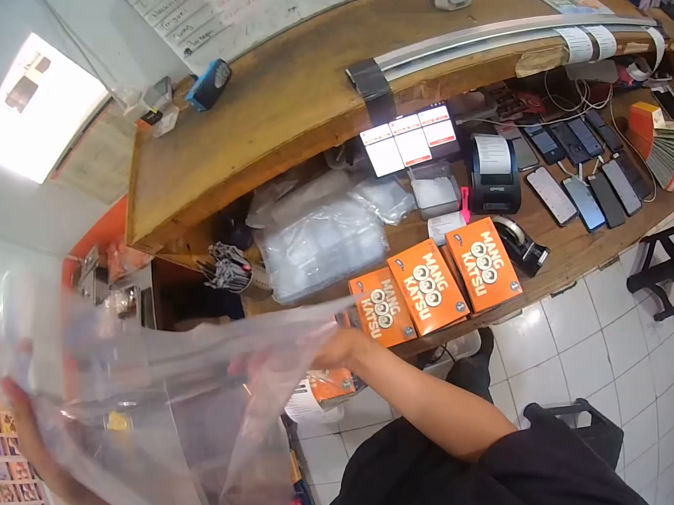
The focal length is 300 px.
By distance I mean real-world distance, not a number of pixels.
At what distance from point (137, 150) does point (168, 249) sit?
28.2cm

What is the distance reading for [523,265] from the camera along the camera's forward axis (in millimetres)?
591

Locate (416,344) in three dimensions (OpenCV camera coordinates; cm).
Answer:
(17.7, 20.4, 63.4)

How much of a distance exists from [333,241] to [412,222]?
0.213 meters

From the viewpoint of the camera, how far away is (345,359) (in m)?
0.356

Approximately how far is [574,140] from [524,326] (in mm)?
900

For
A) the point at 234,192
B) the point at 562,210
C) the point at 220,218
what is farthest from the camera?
the point at 220,218

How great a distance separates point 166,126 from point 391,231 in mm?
615

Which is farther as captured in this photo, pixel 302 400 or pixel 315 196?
pixel 315 196

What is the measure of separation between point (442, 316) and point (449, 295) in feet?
0.146

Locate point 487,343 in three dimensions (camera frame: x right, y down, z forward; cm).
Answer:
(68.2, 40.4, 120.0)

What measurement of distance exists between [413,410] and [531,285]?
0.466 meters

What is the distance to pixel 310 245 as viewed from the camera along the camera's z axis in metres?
0.822

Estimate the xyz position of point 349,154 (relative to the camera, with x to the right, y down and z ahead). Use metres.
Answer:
(0.032, -0.246, 0.734)

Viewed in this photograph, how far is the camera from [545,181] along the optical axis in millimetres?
649

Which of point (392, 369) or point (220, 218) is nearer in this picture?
point (392, 369)

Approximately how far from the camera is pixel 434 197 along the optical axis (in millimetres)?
726

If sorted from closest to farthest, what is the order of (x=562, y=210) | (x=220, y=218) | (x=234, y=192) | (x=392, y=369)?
(x=392, y=369), (x=234, y=192), (x=562, y=210), (x=220, y=218)

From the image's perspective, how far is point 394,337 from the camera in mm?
626

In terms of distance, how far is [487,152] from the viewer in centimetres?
63.0

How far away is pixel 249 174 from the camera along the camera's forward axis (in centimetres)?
47.8

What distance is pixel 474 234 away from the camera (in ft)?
1.898

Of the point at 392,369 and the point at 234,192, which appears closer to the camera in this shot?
the point at 392,369
